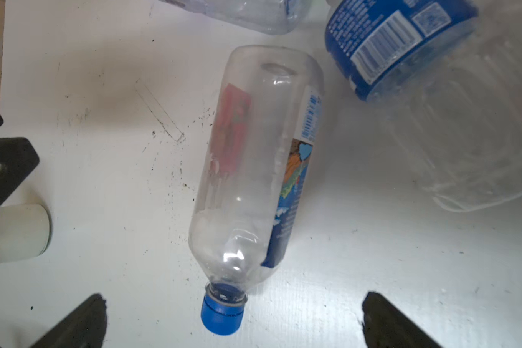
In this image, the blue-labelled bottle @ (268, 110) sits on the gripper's right.
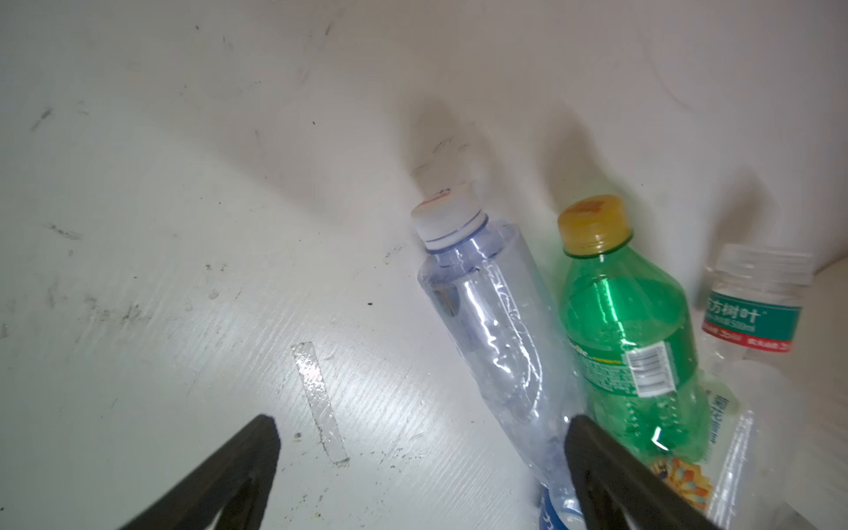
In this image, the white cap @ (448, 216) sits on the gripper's right.
